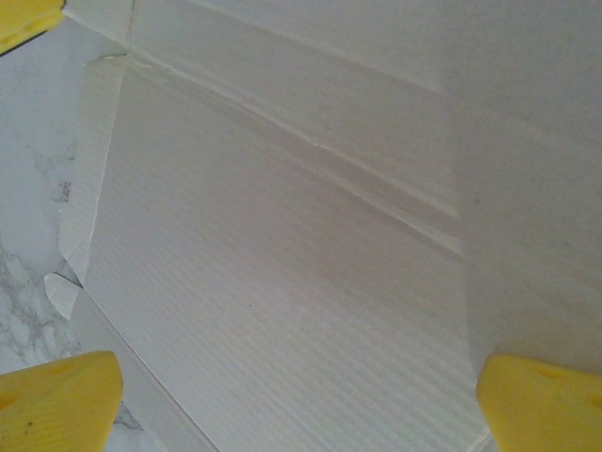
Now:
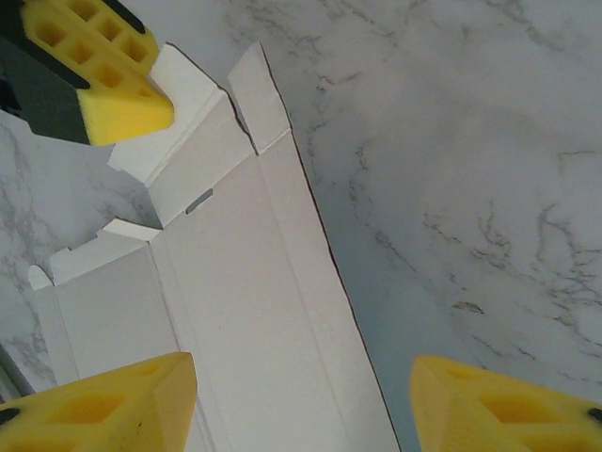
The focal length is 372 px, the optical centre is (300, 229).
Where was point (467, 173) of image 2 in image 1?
out of view
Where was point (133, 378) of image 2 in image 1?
on the gripper
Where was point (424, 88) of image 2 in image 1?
out of view
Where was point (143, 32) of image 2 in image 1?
out of view
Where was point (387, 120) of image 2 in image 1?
out of view
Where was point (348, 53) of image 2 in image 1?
out of view
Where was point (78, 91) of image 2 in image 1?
out of view
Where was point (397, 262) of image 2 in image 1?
out of view
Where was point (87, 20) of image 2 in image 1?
out of view
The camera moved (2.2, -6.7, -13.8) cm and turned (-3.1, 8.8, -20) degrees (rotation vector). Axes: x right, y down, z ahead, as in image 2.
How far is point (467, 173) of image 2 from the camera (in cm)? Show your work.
Match in image 1: out of view, so can't triangulate
Estimated depth ≈ 19.5 cm
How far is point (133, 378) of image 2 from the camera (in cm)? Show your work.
Match in image 1: it moves with the camera, so can't triangulate
Estimated depth ≈ 7.5 cm
